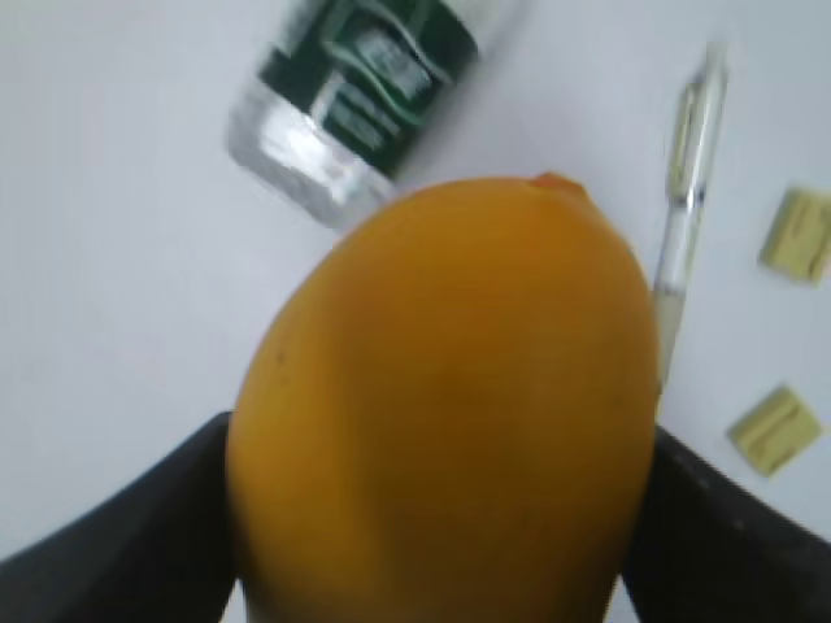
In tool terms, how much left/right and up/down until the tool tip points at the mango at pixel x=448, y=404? Jog 0.2 cm to the right and 3.4 cm up.
